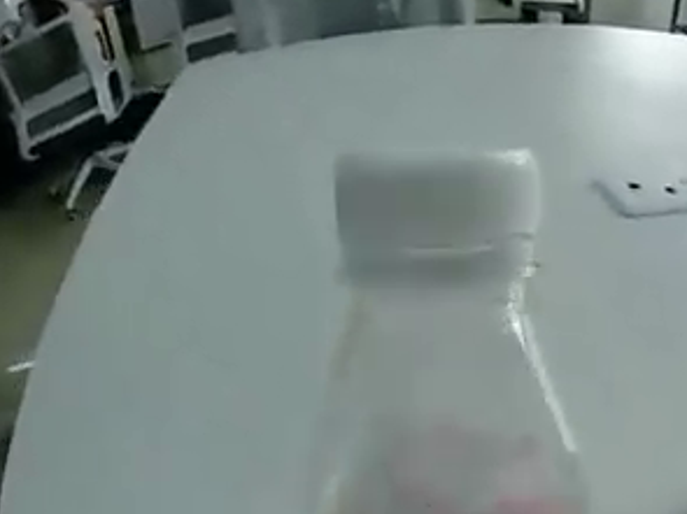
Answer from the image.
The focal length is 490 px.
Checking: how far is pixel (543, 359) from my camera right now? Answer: 23.4 centimetres
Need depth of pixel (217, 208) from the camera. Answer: 40.2 centimetres
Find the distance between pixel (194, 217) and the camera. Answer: 39.8 centimetres
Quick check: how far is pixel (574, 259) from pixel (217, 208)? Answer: 27.9 centimetres
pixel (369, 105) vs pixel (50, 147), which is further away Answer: pixel (50, 147)
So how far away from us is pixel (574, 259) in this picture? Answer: 29.0 centimetres
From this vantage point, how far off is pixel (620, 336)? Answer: 23.7 centimetres
